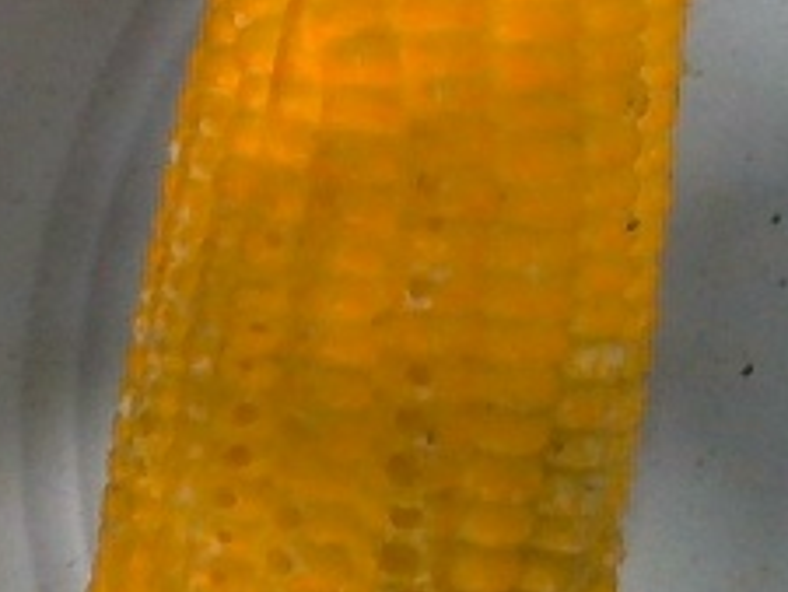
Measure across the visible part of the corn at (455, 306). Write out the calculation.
True span ≈ 4.3 cm
Opposite edges: (150, 262), (649, 335)
Span in pixels = √((649 - 150)² + (335 - 262)²) = 504 px
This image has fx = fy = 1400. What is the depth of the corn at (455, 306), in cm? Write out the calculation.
Depth = focal length × true span / span in pixels = 1400 × 4.3 / 504 = 11.9 cm
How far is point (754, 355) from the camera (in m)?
0.148
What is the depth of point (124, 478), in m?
0.124
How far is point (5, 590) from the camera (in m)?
0.158
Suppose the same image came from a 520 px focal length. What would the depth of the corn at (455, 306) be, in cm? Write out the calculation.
Depth = focal length × true span / span in pixels = 520 × 4.3 / 504 = 4.4 cm
